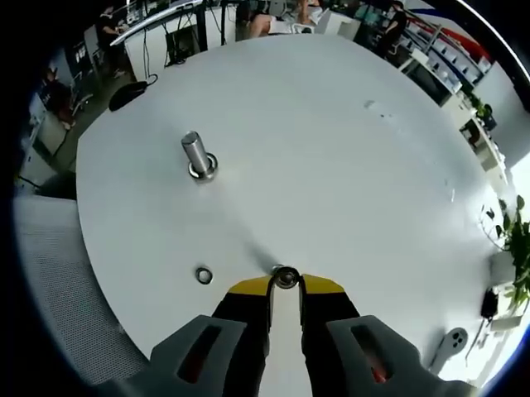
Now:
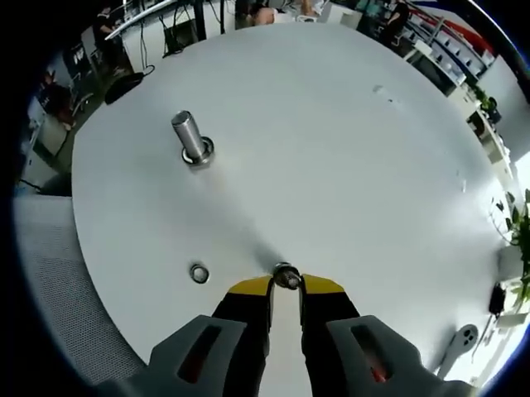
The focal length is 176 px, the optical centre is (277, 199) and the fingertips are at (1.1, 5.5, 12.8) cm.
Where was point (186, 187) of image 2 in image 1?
[191, 198]
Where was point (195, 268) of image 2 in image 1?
[200, 270]
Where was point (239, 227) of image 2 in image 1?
[240, 233]
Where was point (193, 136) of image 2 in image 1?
[199, 154]
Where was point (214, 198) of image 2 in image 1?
[218, 208]
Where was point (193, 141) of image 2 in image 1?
[199, 158]
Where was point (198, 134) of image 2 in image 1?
[203, 151]
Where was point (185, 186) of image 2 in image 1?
[190, 197]
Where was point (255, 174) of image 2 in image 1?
[254, 188]
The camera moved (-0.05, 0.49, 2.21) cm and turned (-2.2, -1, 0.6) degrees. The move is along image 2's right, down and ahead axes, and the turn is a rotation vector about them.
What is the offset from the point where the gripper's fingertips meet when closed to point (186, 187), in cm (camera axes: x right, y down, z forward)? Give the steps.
In image 1: (191, 198)
Lens distortion: small
Without the rotation = (191, 198) rotated by (2.2, 1, -0.6) degrees = (195, 192)
Parallax in x = 195 - 186 = 9 px, too small to triangulate
Depth by eye: about 16.5 cm
Right of the camera: about -9.5 cm
Down from the camera: about -1.3 cm
From the fingertips = (right, down, depth) - fingertips = (-9.5, -1.3, 16.5) - (1.1, 5.5, 12.8) = (-10.6, -6.8, 3.7) cm
Between the fingers? no
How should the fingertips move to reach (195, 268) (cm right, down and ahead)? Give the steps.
In image 1: (200, 270)
Lens distortion: noticeable, but triangulation still works here
Without the rotation = (200, 270) rotated by (2.2, 1, -0.6) degrees = (205, 263)
Parallax in x = 205 - 195 = 10 px
Pixels from centre = 205 - 277 = -72 px
Depth = (focal length * move right - pixels from centre * move ahead) / parallax = (176 * (-0.05) - (-72) * 2.21) / 10 = (-8.8 - (-159.12)) / 10 = 150.32 / 10 = 15.0 cm
Right of the camera: about -8.1 cm
Down from the camera: about 6.8 cm
From the fingertips = (right, down, depth) - fingertips = (-8.1, 6.8, 15.0) - (1.1, 5.5, 12.8) = (-9.2, 1.3, 2.2) cm
Between the fingers? no
